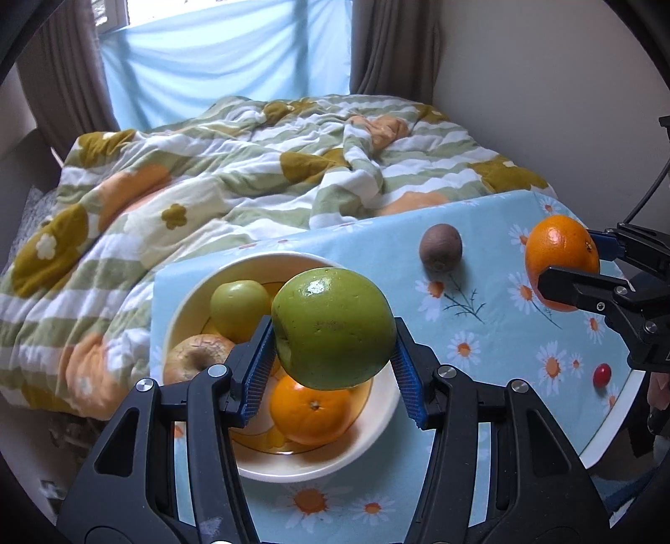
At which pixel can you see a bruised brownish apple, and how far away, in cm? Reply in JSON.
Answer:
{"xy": [194, 357], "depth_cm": 15.3}

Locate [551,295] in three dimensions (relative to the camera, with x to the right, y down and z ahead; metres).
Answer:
(0.113, 0.020, 0.097)

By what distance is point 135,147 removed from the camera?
0.564 metres

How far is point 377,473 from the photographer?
6.10 inches

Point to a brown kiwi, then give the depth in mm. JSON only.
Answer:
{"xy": [441, 246], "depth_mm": 258}

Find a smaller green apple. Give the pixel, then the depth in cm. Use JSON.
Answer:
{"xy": [238, 307], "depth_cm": 19.1}

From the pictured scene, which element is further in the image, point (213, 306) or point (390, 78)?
point (390, 78)

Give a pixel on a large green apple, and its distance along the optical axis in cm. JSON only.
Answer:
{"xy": [333, 329], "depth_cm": 8.4}

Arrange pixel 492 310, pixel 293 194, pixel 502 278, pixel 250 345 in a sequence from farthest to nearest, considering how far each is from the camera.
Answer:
pixel 293 194 → pixel 502 278 → pixel 492 310 → pixel 250 345

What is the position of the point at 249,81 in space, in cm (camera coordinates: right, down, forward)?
(-44.0, -92.1, 107.9)

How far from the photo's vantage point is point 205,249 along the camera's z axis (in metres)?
0.493

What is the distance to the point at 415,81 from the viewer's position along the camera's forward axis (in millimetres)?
1173

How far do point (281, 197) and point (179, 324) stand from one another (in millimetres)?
473

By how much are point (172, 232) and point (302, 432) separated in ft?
1.831

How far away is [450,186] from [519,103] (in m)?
0.612

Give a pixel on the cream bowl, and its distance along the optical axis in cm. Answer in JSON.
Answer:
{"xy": [184, 302], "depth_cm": 20.6}

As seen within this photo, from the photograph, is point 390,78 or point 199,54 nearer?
point 199,54

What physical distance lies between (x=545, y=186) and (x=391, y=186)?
0.469m

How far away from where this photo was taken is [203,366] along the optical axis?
0.500 feet

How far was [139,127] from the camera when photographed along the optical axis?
0.987 meters

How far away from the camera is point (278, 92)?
118.6cm

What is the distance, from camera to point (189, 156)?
2.182 feet
